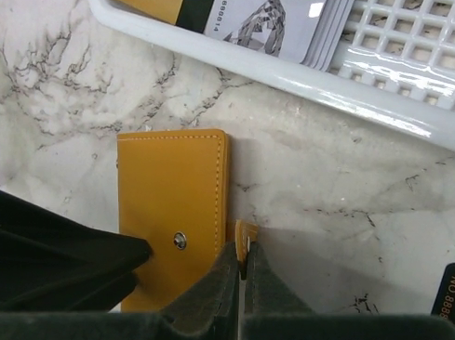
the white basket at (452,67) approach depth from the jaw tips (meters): 0.031
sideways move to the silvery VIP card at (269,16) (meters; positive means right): 0.009
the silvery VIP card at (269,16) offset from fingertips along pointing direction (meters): 0.068
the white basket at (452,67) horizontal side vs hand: right
